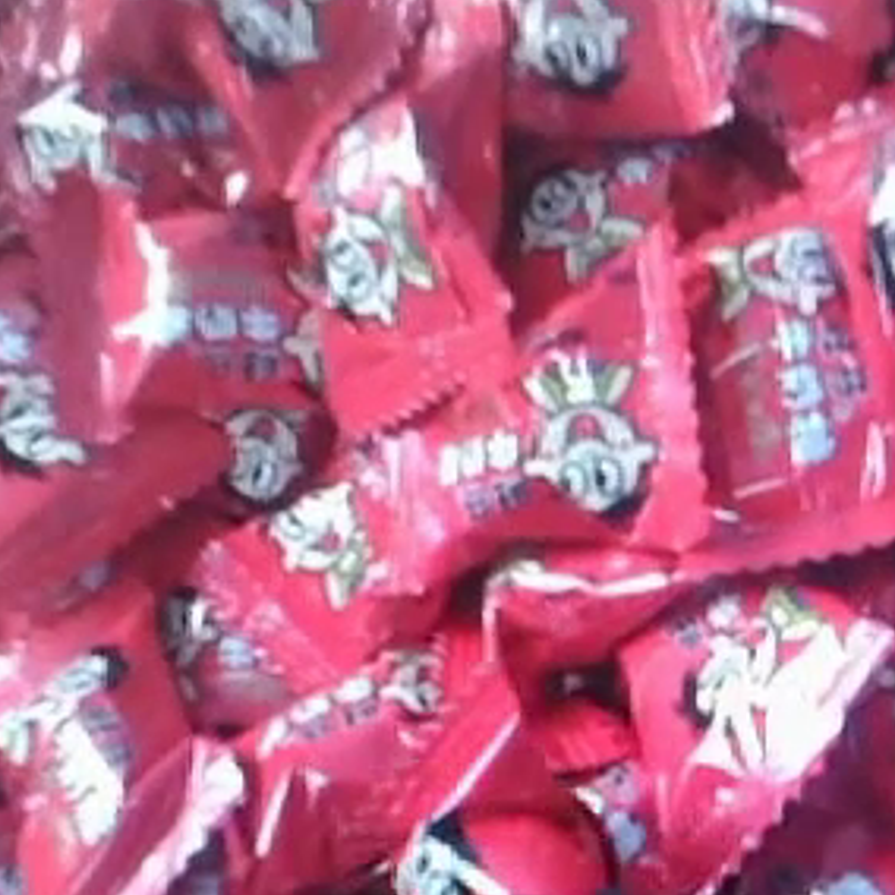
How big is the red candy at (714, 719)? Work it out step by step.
True size ≈ 2.5 cm
Edge pixels: (657, 815), (793, 588)
Size in the image = √((793 - 657)² + (815 - 588)²) = 265 px
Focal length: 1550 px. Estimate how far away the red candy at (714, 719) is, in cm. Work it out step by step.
Depth = focal length × true size / size in the image = 1550 × 2.5 / 265 = 14.6 cm
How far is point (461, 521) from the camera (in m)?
0.162
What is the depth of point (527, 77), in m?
0.169
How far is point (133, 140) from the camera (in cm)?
18.1
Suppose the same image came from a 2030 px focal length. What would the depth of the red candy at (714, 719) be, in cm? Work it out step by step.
Depth = focal length × true size / size in the image = 2030 × 2.5 / 265 = 19.2 cm
